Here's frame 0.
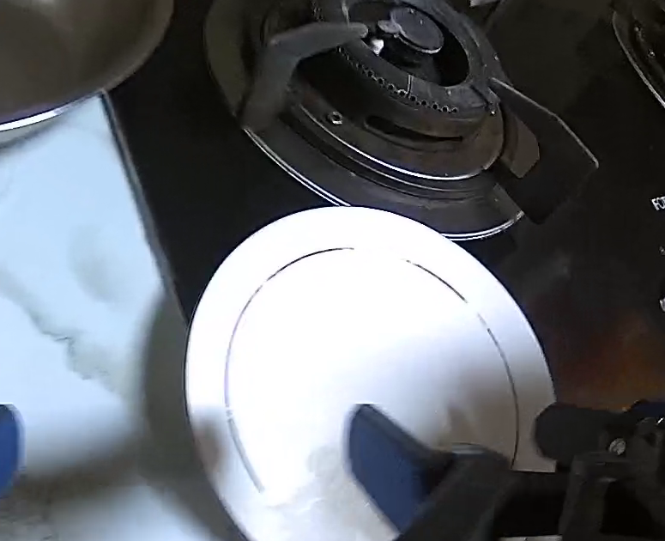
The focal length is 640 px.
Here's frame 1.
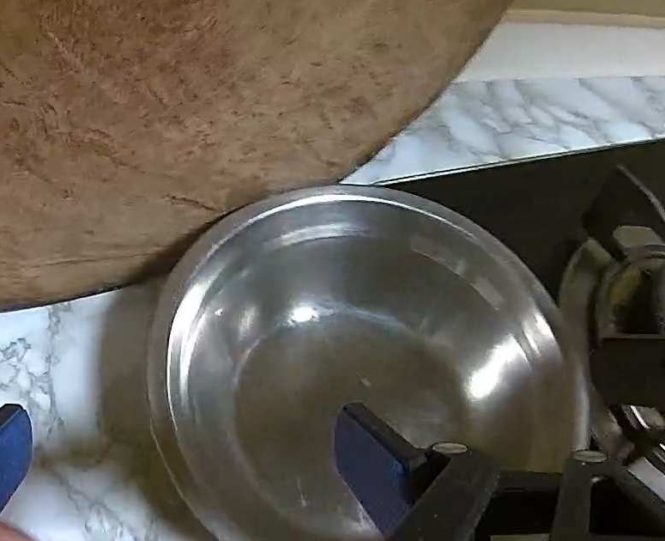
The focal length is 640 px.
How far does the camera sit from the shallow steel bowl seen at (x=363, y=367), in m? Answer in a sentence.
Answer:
The shallow steel bowl seen at (x=363, y=367) appears at a camera distance of 0.314 m.
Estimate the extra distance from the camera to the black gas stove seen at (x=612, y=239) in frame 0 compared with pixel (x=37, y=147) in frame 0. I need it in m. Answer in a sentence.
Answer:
Measured from the camera, the black gas stove seen at (x=612, y=239) in frame 0 sits behind pixel (x=37, y=147) in frame 0 by 0.125 m.
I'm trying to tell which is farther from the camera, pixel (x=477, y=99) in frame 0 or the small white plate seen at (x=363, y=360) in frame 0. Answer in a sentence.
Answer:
Between pixel (x=477, y=99) in frame 0 and the small white plate seen at (x=363, y=360) in frame 0, the greater distance from the camera belongs to pixel (x=477, y=99) in frame 0.
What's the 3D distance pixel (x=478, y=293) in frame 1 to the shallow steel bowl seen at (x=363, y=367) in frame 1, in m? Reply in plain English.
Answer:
Straight-line distance, pixel (x=478, y=293) in frame 1 to the shallow steel bowl seen at (x=363, y=367) in frame 1: 0.067 m.
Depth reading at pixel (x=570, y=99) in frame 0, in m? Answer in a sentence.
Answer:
The image puts pixel (x=570, y=99) in frame 0 at a depth of 0.443 m.
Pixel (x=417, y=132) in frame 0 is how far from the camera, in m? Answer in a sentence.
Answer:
The distance from the camera to pixel (x=417, y=132) in frame 0 is 0.312 m.
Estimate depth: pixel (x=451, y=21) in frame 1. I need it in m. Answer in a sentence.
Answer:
Seen from the camera, pixel (x=451, y=21) in frame 1 lies at a depth of 0.255 m.
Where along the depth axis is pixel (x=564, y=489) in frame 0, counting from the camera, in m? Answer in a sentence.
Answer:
The distance between the camera and pixel (x=564, y=489) in frame 0 comes out to 0.095 m.
